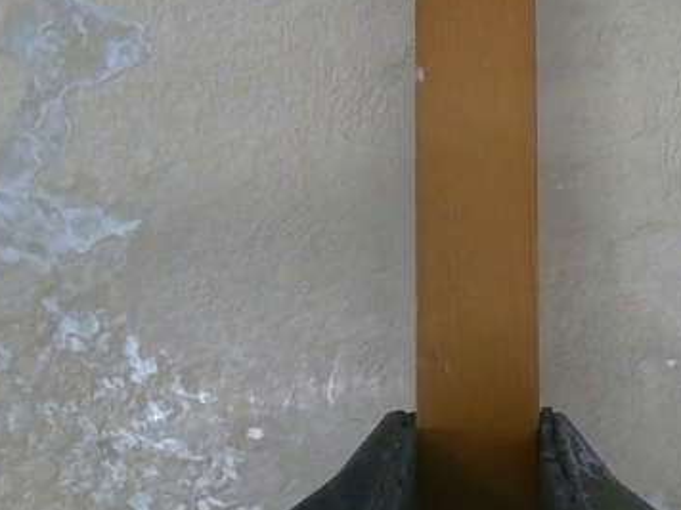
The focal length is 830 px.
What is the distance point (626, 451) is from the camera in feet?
0.500

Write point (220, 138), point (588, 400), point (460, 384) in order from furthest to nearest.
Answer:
point (220, 138) > point (588, 400) > point (460, 384)

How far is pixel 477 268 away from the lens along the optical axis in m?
0.125

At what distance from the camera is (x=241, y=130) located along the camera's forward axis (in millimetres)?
175

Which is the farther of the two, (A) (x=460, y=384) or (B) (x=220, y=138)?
(B) (x=220, y=138)

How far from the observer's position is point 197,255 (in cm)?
17.5

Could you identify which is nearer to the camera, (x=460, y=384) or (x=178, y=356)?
(x=460, y=384)

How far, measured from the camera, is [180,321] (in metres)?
0.174

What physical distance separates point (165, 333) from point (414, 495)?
0.237 ft

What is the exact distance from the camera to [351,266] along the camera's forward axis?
0.549 feet

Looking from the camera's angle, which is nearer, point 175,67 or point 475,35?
point 475,35

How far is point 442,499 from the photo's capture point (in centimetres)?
12.3

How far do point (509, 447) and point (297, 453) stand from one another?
5.7 centimetres

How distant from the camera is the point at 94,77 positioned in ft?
0.598

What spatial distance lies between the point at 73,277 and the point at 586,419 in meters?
0.107

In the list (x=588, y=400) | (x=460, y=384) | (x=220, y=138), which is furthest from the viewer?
(x=220, y=138)

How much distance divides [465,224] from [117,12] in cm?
9.6

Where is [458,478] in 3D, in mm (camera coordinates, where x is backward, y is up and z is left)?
(-123, -34, -18)

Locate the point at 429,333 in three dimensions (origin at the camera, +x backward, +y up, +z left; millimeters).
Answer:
(-126, -12, -14)

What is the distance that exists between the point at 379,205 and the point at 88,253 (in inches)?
2.36

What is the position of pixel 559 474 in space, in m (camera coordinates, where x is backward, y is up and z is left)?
(-0.109, -0.030, -0.030)

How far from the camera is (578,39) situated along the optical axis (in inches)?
6.33
